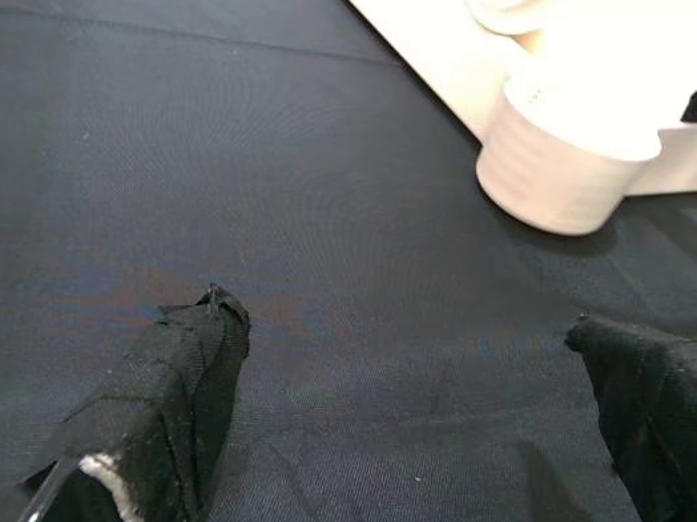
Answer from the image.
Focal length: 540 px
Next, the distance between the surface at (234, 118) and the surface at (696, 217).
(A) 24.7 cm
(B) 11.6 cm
A
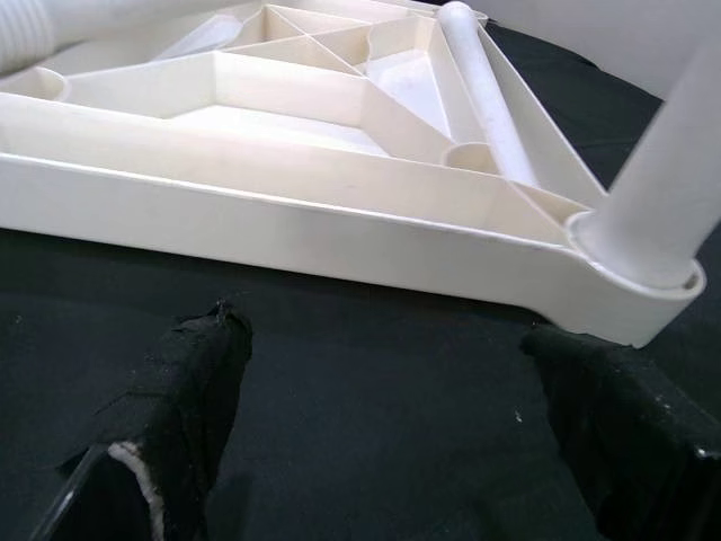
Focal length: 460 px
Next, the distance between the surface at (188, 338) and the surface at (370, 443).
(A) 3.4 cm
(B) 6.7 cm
B
